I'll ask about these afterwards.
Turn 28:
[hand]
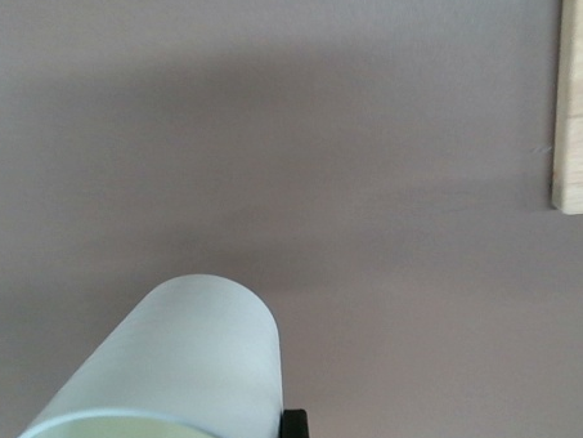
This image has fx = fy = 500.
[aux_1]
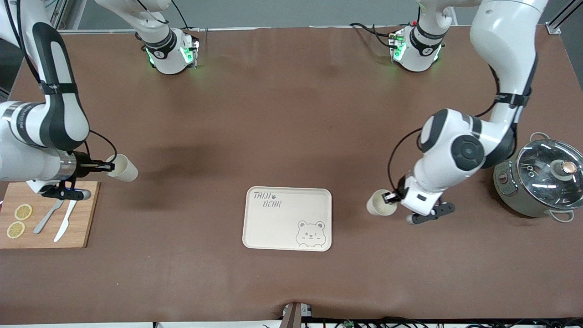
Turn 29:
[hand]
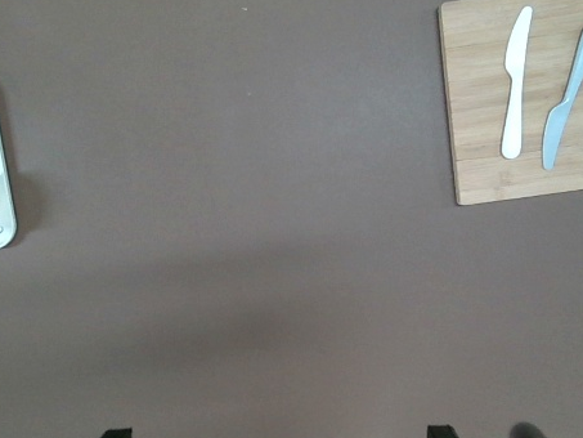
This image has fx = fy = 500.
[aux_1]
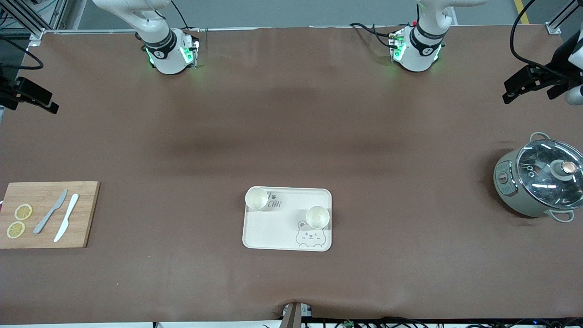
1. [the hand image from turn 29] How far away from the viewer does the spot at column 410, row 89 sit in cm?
61.4 centimeters
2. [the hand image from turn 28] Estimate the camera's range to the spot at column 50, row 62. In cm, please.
28.1 centimeters
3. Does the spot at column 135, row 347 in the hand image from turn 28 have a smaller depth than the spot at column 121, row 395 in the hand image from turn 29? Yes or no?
yes
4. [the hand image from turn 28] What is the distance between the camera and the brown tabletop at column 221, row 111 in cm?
28.3 centimeters
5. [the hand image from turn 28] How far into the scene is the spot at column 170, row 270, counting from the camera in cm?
32.1 centimeters
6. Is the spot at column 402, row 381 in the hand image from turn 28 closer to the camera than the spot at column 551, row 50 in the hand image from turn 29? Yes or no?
yes
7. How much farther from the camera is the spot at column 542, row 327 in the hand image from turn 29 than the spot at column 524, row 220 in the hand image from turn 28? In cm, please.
34.0 centimeters
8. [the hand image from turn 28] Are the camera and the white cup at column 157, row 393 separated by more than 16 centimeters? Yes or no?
no
